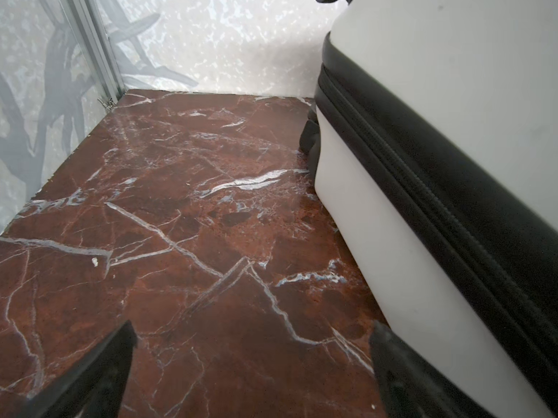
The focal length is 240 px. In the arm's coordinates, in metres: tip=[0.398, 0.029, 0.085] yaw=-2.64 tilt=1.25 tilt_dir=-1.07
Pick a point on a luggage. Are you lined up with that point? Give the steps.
Luggage: pixel (451, 142)
Going straight down, the gripper lands at: (250, 384)
Error right in the image ≈ 0.076 m
Error up in the image ≈ 0.047 m
Image right, in the arm's axes = (cos(yaw), sin(yaw)) = (cos(-2.64), sin(-2.64)) = (-0.877, -0.481)
Image up, in the arm's axes = (-sin(yaw), cos(yaw)) = (0.481, -0.877)
Move = error right × image right + error up × image up = 0.076 × (-0.877, -0.481) + 0.047 × (0.481, -0.877) = (-0.044, -0.078) m
Goal = tip + move = (0.398, 0.029) + (-0.044, -0.078) = (0.354, -0.049) m
Length of the move = √((-0.044)² + (-0.078)²) = 0.090 m
Lined up (within 0.02 m)? 0.090 ≥ 0.02, so no
